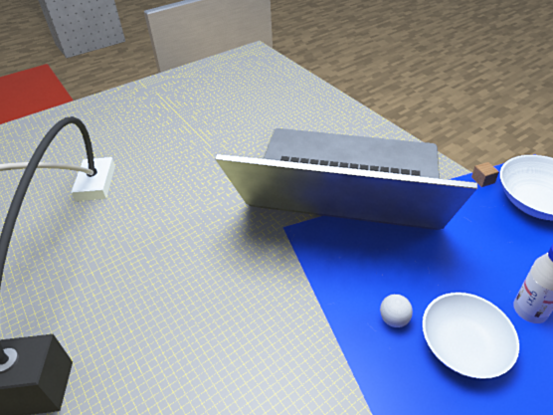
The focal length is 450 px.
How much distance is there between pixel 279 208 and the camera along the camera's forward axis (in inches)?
31.02

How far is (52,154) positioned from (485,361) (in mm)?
856

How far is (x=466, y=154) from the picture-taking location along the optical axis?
73.20 inches

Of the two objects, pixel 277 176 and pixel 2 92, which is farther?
pixel 2 92

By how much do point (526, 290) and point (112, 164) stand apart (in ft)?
2.395

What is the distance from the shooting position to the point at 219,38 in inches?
69.78

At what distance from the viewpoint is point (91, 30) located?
259.0cm

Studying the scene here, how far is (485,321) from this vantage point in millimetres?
613

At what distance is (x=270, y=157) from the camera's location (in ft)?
2.879

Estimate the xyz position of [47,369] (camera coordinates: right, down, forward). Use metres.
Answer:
(-0.261, 0.184, 0.547)

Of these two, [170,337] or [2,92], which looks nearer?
[170,337]

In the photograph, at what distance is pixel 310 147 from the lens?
89.4 cm

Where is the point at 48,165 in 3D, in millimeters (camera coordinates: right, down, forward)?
(-338, -64, 685)

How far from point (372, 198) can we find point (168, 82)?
0.695 m

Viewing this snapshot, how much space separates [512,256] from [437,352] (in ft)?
0.757

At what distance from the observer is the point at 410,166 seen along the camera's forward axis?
2.762 feet
